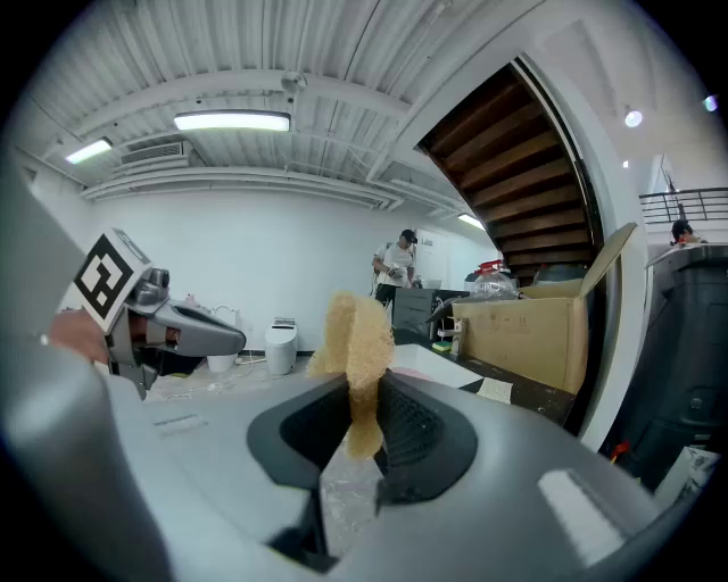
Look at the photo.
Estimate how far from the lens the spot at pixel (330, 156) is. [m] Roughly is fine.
1.95

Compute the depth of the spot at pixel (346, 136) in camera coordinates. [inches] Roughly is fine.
63

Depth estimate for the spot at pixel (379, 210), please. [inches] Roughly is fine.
114

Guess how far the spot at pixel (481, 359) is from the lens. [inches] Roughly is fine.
24

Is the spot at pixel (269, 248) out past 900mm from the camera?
yep

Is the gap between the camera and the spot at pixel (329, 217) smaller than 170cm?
nope

